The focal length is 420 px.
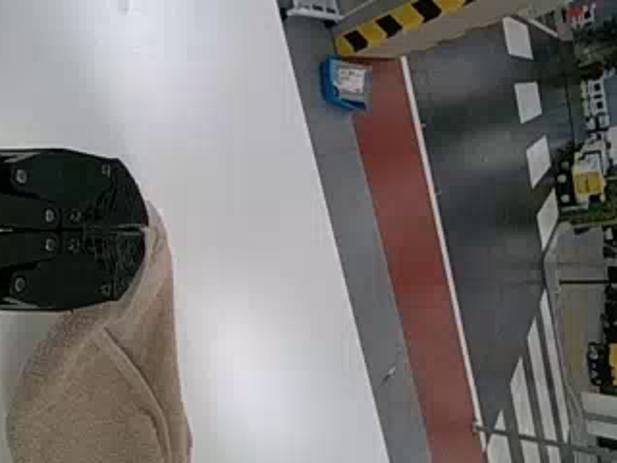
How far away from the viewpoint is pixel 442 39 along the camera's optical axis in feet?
8.314

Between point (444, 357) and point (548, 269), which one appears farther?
point (548, 269)

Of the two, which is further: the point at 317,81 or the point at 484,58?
the point at 484,58

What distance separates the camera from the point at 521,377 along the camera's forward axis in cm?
452.6

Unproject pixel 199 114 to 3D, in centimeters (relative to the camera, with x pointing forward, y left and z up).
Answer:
(44.1, 11.7, 12.5)

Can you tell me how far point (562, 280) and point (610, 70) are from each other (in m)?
9.140

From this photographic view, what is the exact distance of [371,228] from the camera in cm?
231.5

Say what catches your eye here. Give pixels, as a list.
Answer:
- towel (105, 396)

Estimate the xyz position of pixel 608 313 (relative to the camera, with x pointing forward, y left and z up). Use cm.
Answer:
(1146.2, -798.7, -218.9)

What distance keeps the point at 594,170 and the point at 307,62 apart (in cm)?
739.8

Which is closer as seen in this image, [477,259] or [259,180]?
[259,180]

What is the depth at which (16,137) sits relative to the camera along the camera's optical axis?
0.981ft

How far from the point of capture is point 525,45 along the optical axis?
271.79 inches

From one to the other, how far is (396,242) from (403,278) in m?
0.236

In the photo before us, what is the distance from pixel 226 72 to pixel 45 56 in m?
0.199

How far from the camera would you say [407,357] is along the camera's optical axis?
98.68 inches

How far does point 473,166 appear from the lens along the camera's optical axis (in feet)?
12.920

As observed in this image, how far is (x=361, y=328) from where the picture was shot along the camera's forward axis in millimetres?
2138
